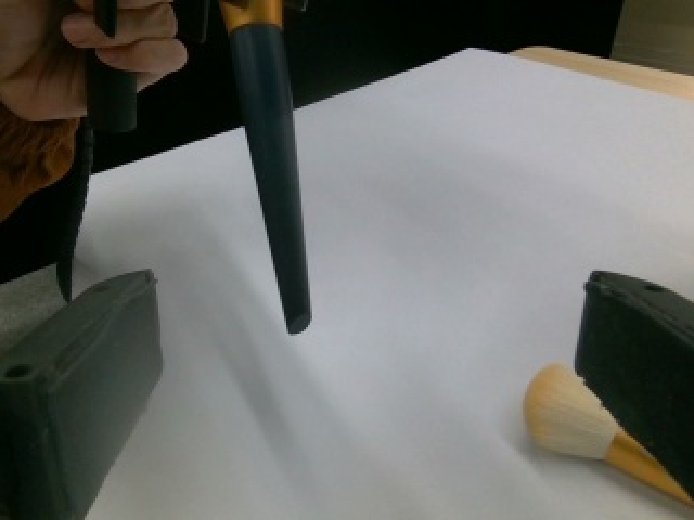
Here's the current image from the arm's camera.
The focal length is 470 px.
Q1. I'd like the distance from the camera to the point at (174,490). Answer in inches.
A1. 7.8 inches

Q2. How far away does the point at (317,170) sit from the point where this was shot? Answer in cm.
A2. 40.3 centimetres

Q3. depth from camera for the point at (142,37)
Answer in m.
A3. 0.210 metres

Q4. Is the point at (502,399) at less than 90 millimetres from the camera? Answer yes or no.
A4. no

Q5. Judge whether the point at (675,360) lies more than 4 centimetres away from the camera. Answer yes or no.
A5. yes

